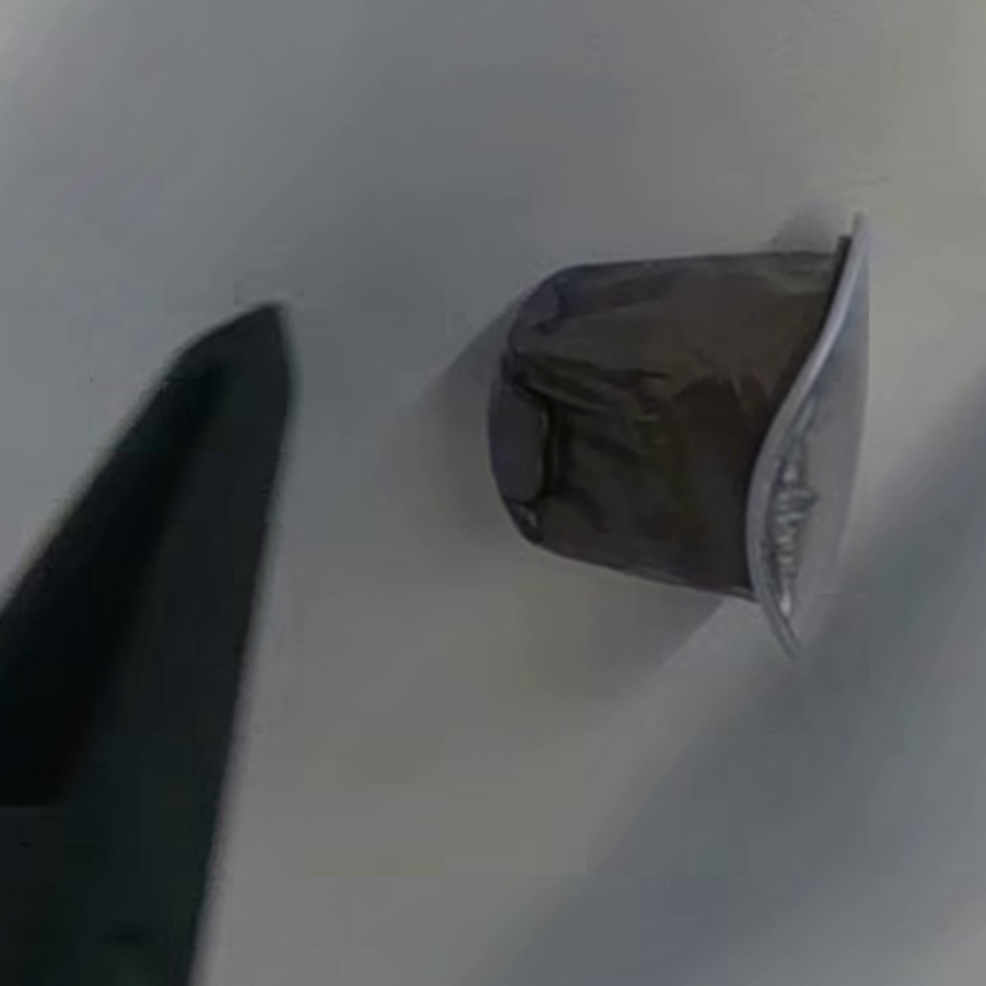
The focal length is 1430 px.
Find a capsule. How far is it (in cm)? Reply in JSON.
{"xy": [687, 429], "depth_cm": 10.5}
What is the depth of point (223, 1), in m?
0.115
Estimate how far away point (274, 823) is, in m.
0.149
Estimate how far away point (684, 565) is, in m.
0.111
